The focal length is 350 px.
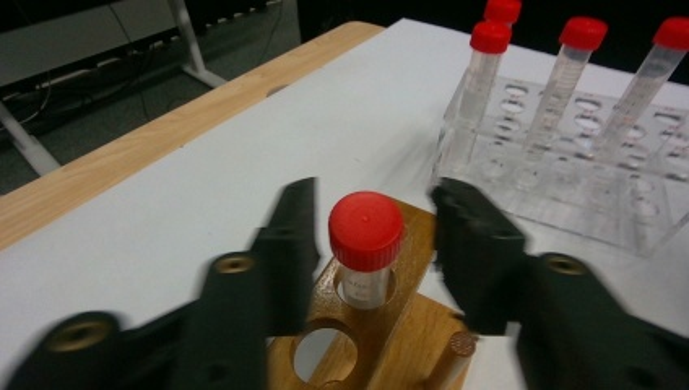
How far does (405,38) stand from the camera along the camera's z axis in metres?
0.497

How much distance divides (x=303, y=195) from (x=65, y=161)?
1574 millimetres

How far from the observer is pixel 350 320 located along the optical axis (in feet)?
0.404

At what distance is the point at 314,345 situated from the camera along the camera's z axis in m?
0.202

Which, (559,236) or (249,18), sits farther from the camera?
(249,18)

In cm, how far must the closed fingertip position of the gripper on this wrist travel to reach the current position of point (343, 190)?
17.7

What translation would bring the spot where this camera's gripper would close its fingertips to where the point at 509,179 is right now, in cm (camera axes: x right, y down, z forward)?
(10.7, -1.9, 13.5)

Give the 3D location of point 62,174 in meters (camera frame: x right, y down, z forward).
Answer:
(-0.273, -0.020, 0.339)

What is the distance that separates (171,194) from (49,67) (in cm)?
145.5

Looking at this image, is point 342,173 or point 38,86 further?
point 38,86

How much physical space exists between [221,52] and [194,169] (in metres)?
1.836

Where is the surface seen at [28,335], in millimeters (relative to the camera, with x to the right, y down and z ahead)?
(-188, 83, 208)

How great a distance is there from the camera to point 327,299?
128 millimetres

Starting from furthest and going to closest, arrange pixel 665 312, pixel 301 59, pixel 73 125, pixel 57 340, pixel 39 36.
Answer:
pixel 73 125, pixel 39 36, pixel 301 59, pixel 665 312, pixel 57 340

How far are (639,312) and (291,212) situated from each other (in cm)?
23.8

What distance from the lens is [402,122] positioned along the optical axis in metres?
0.355

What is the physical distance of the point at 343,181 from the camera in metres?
0.298

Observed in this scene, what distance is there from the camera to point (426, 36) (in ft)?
1.647

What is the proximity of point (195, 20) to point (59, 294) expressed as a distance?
220.1 cm

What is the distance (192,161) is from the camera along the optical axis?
317 millimetres

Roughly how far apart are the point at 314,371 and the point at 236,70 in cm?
179.4

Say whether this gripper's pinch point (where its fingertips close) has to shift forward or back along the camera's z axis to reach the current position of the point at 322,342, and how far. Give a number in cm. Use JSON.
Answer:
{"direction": "forward", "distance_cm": 9.0}

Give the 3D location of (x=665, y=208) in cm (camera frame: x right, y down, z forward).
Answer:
(19.4, 0.8, 21.2)

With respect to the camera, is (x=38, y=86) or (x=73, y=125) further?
(x=38, y=86)

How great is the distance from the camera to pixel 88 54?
1.360 metres

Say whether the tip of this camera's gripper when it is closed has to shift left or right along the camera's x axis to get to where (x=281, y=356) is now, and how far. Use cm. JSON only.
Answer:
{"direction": "left", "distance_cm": 3.0}

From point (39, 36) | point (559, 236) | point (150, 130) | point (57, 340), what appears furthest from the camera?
point (39, 36)
